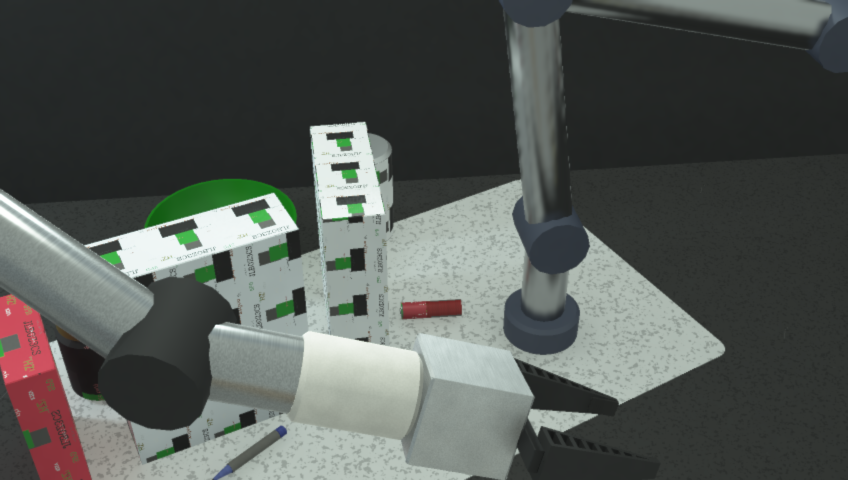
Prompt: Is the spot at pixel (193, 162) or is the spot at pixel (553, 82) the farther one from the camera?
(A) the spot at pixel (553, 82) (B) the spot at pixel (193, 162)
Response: (B)

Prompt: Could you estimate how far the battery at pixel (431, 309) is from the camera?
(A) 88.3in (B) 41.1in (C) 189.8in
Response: (B)

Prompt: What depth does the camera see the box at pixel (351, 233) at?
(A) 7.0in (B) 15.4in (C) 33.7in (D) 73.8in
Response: (C)

